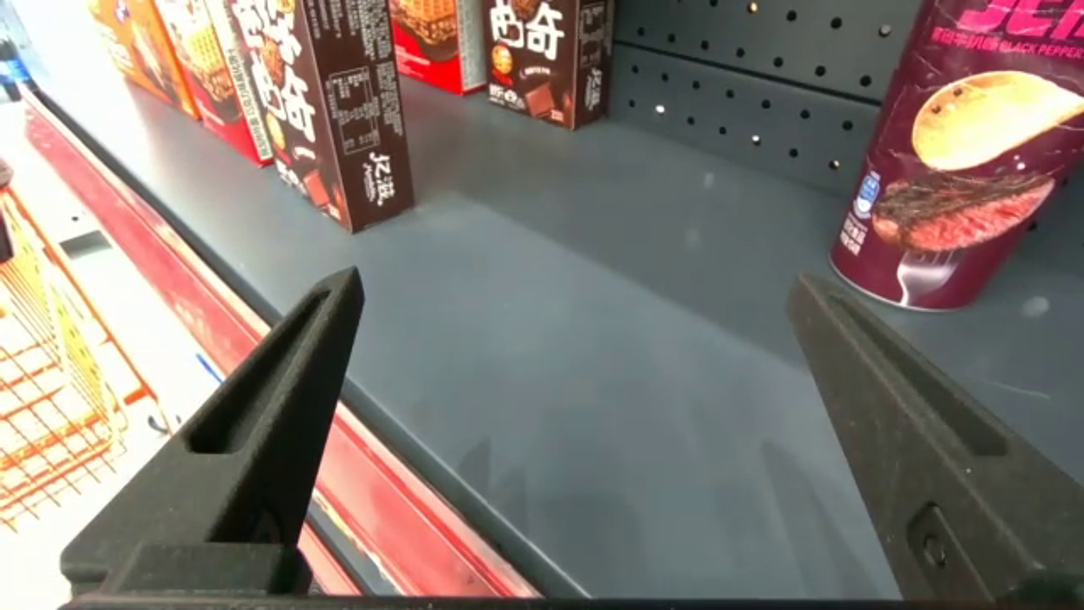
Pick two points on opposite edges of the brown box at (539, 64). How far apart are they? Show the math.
Actual size: about 10.1 cm
Edge pixels: (488, 64), (608, 64)
Size in pixels = 608 - 488 = 120 px
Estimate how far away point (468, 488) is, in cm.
20.9
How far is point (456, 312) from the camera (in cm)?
28.4
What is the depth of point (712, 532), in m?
0.20
